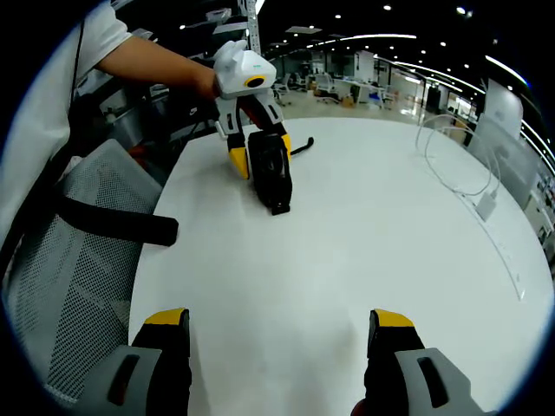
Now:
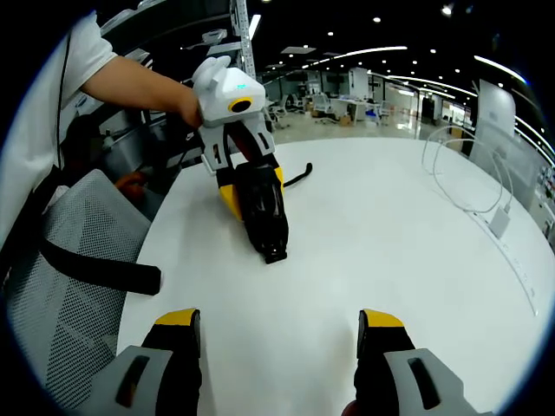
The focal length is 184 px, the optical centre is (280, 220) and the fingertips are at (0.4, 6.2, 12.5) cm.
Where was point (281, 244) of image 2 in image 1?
[285, 200]
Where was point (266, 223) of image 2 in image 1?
[273, 181]
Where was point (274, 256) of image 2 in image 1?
[279, 208]
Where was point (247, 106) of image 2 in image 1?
[260, 82]
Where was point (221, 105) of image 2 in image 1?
[238, 81]
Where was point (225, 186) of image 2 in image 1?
[237, 149]
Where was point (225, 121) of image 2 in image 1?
[239, 95]
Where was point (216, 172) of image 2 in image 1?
[227, 137]
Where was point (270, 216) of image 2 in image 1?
[278, 175]
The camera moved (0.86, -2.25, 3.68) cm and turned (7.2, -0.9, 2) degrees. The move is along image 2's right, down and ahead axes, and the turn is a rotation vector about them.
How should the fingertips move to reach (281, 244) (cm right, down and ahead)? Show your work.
In image 1: (285, 200)
Lens distortion: small
Without the rotation = (285, 200) rotated by (-7.2, 0.9, -2) degrees = (288, 223)
Parallax in y = 223 - 244 = -21 px
Pixels from centre = 223 - 220 = 3 px
Depth = (focal length · move down - pixels from centre · move ahead) / parallax = (184 · (-2.25) - 3 · 3.68) / (-21) = (-414 - 11.04) / (-21) = -425.04 / (-21) = 20.2 cm
Right of the camera = (x - centre x) · depth / focal length = (281 - 280) · 20.2 / 184 = 0.1 cm
Down from the camera = (y - centre y) · depth / focal length = (244 - 220) · 20.2 / 184 = 2.6 cm
Offset = (right, down, depth) - fingertips = (0.1, 2.6, 20.2) - (0.4, 6.2, 12.5) = (-0.3, -3.6, 7.7) cm
If I closed now, would that point be between the fingertips? no
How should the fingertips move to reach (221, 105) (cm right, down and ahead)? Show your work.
In image 1: (238, 81)
Lens distortion: noticeable, but triangulation still works here
Without the rotation = (238, 81) rotated by (-7.2, 0.9, -2) degrees = (240, 116)
Parallax in x = 240 - 221 = 19 px
Pixels from centre = 240 - 280 = -40 px
Depth = (focal length · move right - pixels from centre · move ahead) / parallax = (184 · 0.86 - (-40) · 3.68) / 19 = (158.24 - (-147.2)) / 19 = 305.44 / 19 = 16.1 cm
Right of the camera ≈ -6.3 cm
Down from the camera ≈ -12.3 cm
Offset = (right, down, depth) - fingertips = (-6.3, -12.3, 16.1) - (0.4, 6.2, 12.5) = (-6.7, -18.5, 3.6) cm
If I closed now, would that point be between the fingertips? no
